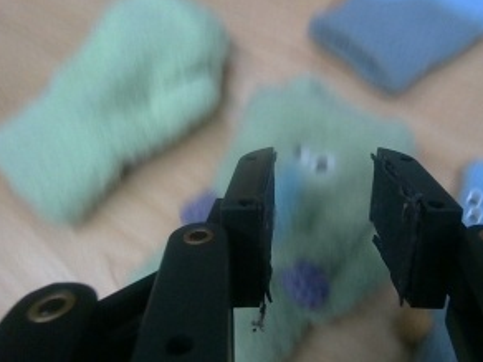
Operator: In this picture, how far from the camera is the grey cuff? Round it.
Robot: 16 cm
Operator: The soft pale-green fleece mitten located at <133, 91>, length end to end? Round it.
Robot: 11 cm
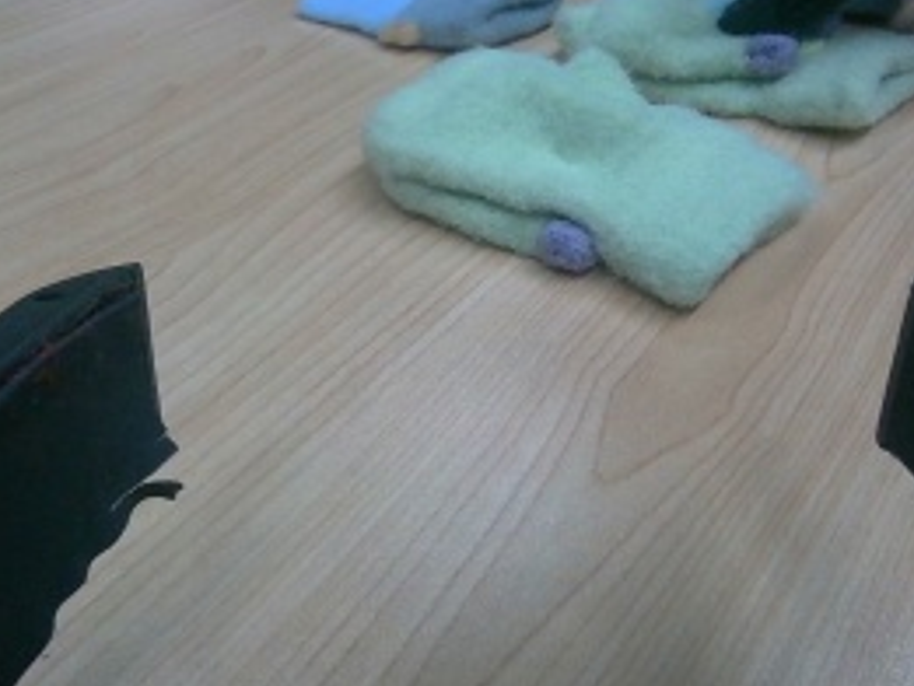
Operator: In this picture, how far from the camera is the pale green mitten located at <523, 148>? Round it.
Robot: 21 cm
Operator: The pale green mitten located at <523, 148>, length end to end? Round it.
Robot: 11 cm
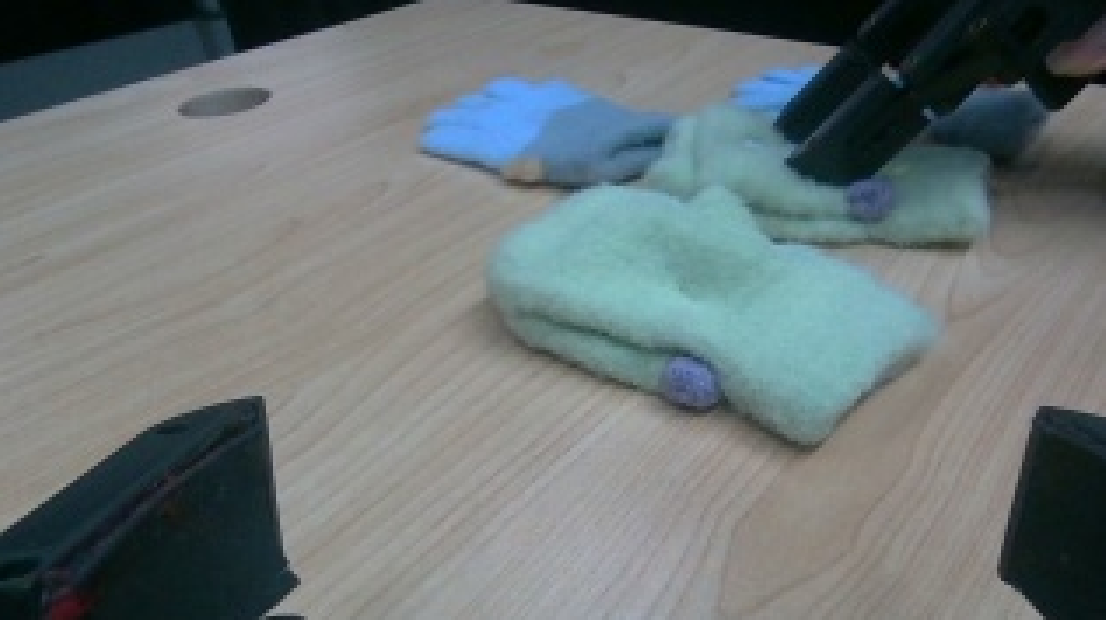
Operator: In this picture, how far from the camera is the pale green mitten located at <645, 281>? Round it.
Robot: 21 cm
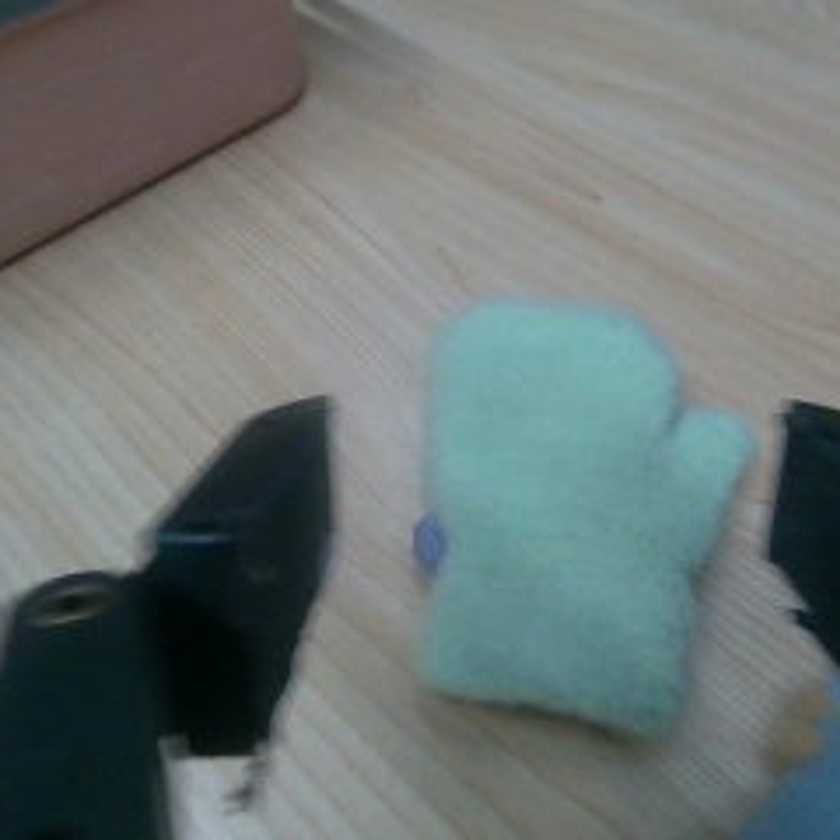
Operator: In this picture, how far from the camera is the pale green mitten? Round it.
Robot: 19 cm
